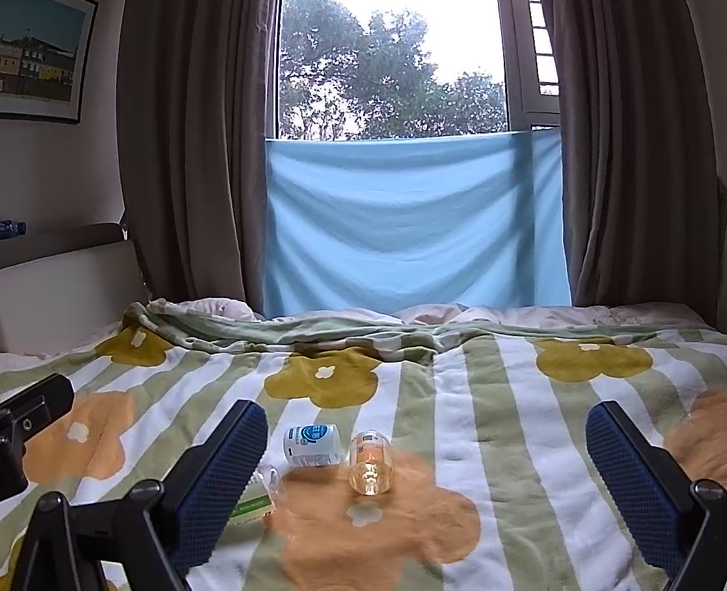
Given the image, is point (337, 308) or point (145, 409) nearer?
point (145, 409)

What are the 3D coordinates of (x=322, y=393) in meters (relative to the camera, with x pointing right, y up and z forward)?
(-0.080, -0.187, 0.741)

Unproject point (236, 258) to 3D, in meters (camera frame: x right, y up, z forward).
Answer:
(-0.396, 0.112, 1.183)

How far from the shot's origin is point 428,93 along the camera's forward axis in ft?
3.700

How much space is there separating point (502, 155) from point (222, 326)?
3.167 ft

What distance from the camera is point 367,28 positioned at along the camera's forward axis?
3.574 ft

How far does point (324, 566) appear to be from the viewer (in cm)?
35.5

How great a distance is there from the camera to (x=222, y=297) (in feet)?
3.990

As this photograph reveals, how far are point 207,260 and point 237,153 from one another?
0.342 meters

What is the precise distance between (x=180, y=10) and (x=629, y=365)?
1.615 meters

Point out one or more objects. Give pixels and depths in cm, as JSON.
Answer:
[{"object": "green-label cup", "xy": [256, 502], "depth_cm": 42.1}, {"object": "amber cup", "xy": [370, 462], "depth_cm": 52.4}, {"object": "blue-label cup", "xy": [312, 444], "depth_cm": 52.8}]

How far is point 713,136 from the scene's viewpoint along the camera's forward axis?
28.57 inches

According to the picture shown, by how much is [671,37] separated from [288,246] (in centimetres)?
138.5

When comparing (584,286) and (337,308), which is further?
(337,308)

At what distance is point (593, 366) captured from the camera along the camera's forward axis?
645mm

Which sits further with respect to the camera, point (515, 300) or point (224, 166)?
point (515, 300)

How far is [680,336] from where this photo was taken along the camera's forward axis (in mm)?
689

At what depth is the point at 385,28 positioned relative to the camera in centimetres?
107.8
